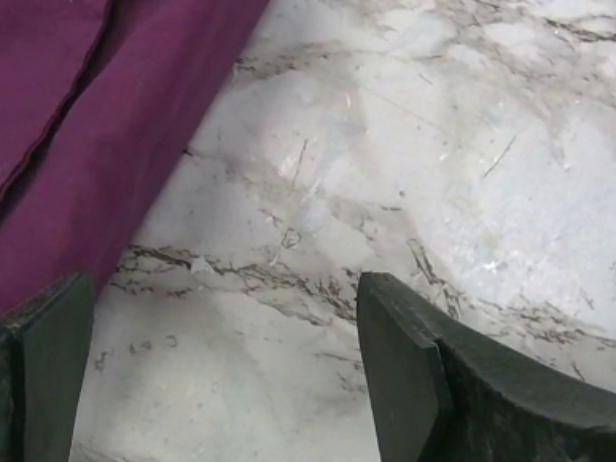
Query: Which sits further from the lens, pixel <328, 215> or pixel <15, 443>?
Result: pixel <328, 215>
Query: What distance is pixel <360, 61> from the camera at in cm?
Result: 27.4 cm
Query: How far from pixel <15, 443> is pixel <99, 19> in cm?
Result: 19.3 cm
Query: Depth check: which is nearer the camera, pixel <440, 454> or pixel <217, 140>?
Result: pixel <440, 454>
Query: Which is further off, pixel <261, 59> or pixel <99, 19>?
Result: pixel <261, 59>
